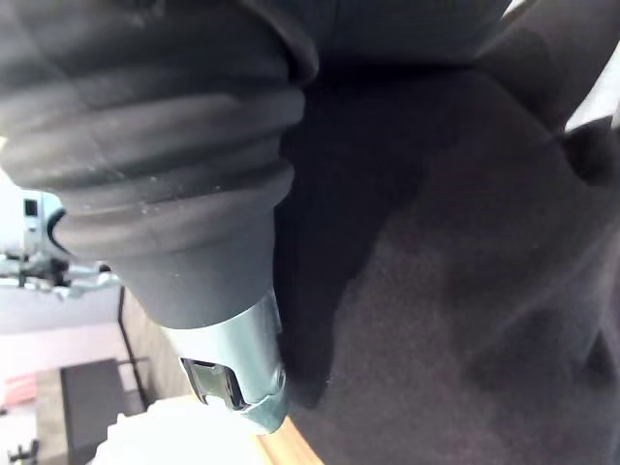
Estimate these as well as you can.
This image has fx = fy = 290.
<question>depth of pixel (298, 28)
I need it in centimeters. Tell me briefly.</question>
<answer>6.2 centimetres, roughly.</answer>
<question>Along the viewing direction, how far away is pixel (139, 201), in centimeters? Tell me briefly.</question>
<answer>About 6.1 centimetres from the camera.</answer>
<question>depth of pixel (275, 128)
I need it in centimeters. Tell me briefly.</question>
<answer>About 6.6 centimetres.</answer>
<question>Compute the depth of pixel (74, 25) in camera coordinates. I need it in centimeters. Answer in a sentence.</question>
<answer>It's 4.3 centimetres away.</answer>
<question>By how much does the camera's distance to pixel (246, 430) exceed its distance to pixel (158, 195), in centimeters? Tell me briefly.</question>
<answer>3.9 centimetres more distance.</answer>
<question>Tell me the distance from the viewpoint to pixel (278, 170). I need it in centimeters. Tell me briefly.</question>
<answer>Roughly 7.3 centimetres from the viewpoint.</answer>
